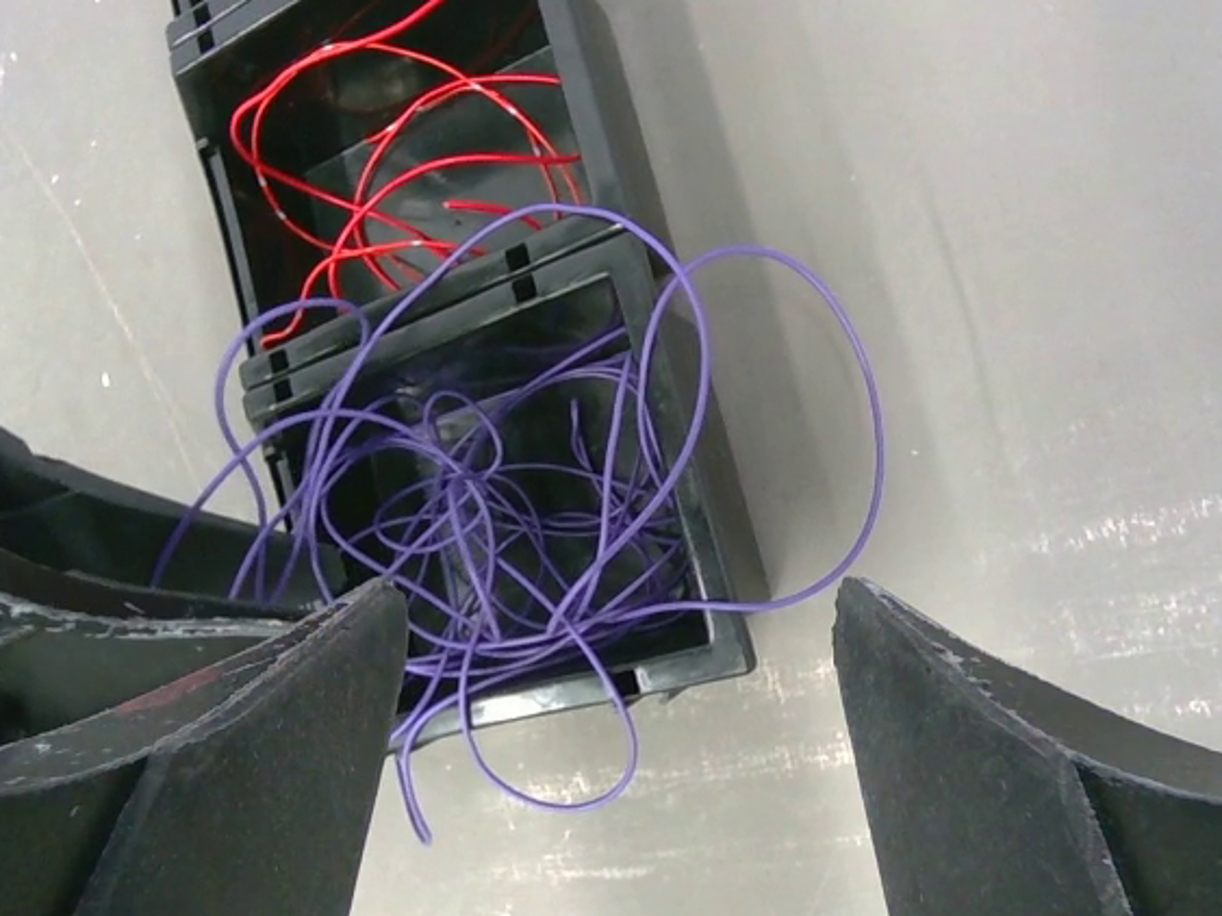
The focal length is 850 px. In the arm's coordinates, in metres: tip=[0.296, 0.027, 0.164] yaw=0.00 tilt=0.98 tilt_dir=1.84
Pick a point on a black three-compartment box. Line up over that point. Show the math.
Black three-compartment box: at (565, 278)
Where the gripper would land: (732, 573)
Error right in the picture ≈ -0.045 m
Error up in the picture ≈ 0.079 m
Picture right, in the arm's axes = (cos(yaw), sin(yaw)) = (cos(0.00), sin(0.00)) = (1.000, 0.000)
Picture up, in the arm's axes = (-sin(yaw), cos(yaw)) = (0.000, 1.000)
Move = error right × picture right + error up × picture up = -0.045 × (1.000, 0.000) + 0.079 × (0.000, 1.000) = (-0.045, 0.079) m
New position = tip + move = (0.296, 0.027) + (-0.045, 0.079) = (0.251, 0.106) m
Length of the move = √((-0.045)² + 0.079²) = 0.091 m
Lined up before moving (within 0.02 m)? 0.091 ≥ 0.02, so no
